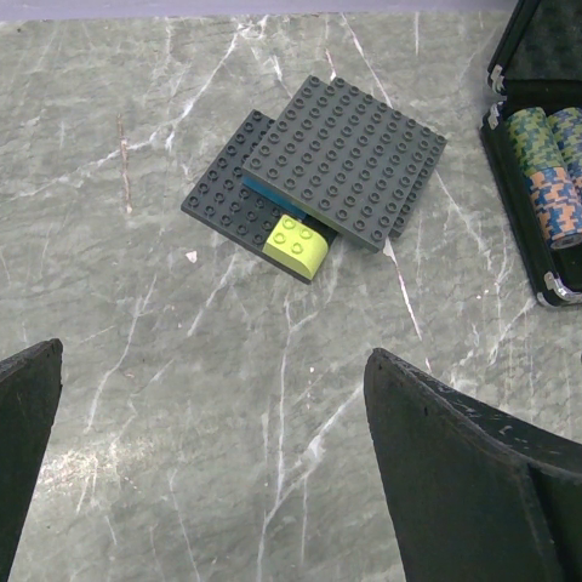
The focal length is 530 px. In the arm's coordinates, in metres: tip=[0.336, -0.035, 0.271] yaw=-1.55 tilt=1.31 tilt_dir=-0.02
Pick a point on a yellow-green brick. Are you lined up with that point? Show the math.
Yellow-green brick: at (296, 247)
Going straight down, the gripper lands at: (175, 459)
Error right in the picture ~ 0.087 m
Error up in the picture ~ 0.163 m
Picture right, in the arm's axes = (cos(yaw), sin(yaw)) = (cos(-1.55), sin(-1.55)) = (0.021, -1.000)
Picture up, in the arm's axes = (-sin(yaw), cos(yaw)) = (1.000, 0.021)
Move = error right * picture right + error up * picture up = 0.087 * (0.021, -1.000) + 0.163 * (1.000, 0.021) = (0.165, -0.084) m
Target = tip + move = (0.336, -0.035) + (0.165, -0.084) = (0.501, -0.119) m
Distance to move = sqrt(0.165**2 + (-0.084)**2) = 0.185 m
Lined up (within 0.02 m)? 0.185 >= 0.02, so no
